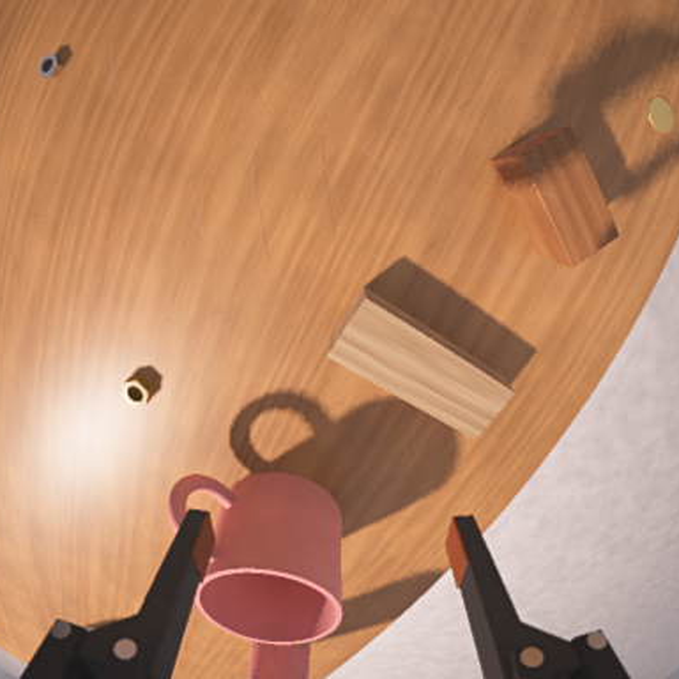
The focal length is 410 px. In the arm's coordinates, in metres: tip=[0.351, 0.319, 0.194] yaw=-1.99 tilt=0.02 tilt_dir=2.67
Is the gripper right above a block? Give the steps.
Block: at (418, 365)
Where the gripper would land: (334, 353)
Offset right in the image ≈ 0.040 m
Offset up in the image ≈ 0.005 m, ignoring height (the point only appears below the landing spot because of the viewpoint)
Image right, in the arm's axes = (cos(yaw), sin(yaw)) = (cos(-1.99), sin(-1.99)) = (-0.407, -0.913)
Image up, in the arm's axes = (-sin(yaw), cos(yaw)) = (0.913, -0.407)
Move = offset right × image right + offset up × image up = 0.040 × (-0.407, -0.913) + 0.005 × (0.913, -0.407) = (-0.012, -0.039) m
Target = tip + move = (0.351, 0.319) + (-0.012, -0.039) = (0.339, 0.280) m
Distance to move = √((-0.012)² + (-0.039)²) = 0.041 m
Lined up (within 0.02 m)? 0.041 ≥ 0.02, so no
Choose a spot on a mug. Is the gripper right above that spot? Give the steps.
Mug: at (269, 541)
Where the gripper would land: (334, 353)
Offset right in the image ≈ -0.031 m
Offset up in the image ≈ -0.080 m
Image right, in the arm's axes = (cos(yaw), sin(yaw)) = (cos(-1.99), sin(-1.99)) = (-0.407, -0.913)
Image up, in the arm's axes = (-sin(yaw), cos(yaw)) = (0.913, -0.407)
Move = offset right × image right + offset up × image up = -0.031 × (-0.407, -0.913) + (-0.080) × (0.913, -0.407) = (-0.060, 0.061) m
Target = tip + move = (0.351, 0.319) + (-0.060, 0.061) = (0.291, 0.380) m
Distance to move = √((-0.060)² + 0.061²) = 0.086 m
Lined up (within 0.02 m)? 0.086 ≥ 0.02, so no
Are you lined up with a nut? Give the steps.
Nut: at (135, 395)
Where the gripper would land: (334, 353)
Offset right in the image ≈ -0.117 m
Offset up in the image ≈ -0.029 m
Image right, in the arm's axes = (cos(yaw), sin(yaw)) = (cos(-1.99), sin(-1.99)) = (-0.407, -0.913)
Image up, in the arm's axes = (-sin(yaw), cos(yaw)) = (0.913, -0.407)
Move = offset right × image right + offset up × image up = -0.117 × (-0.407, -0.913) + (-0.029) × (0.913, -0.407) = (0.021, 0.119) m
Target = tip + move = (0.351, 0.319) + (0.021, 0.119) = (0.372, 0.438) m
Distance to move = √(0.021² + 0.119²) = 0.121 m
Lined up (within 0.02 m)? 0.121 ≥ 0.02, so no
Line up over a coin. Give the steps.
Coin: at (660, 115)
Where the gripper would land: (334, 353)
Offset right in the image ≈ 0.182 m
Offset up in the image ≈ 0.152 m
Image right, in the arm's axes = (cos(yaw), sin(yaw)) = (cos(-1.99), sin(-1.99)) = (-0.407, -0.913)
Image up, in the arm's axes = (-sin(yaw), cos(yaw)) = (0.913, -0.407)
Move = offset right × image right + offset up × image up = 0.182 × (-0.407, -0.913) + 0.152 × (0.913, -0.407) = (0.065, -0.228) m
Target = tip + move = (0.351, 0.319) + (0.065, -0.228) = (0.416, 0.091) m
Distance to move = √(0.065² + (-0.228)²) = 0.237 m
Lined up before the move (within 0.02 m)? 0.237 ≥ 0.02, so no
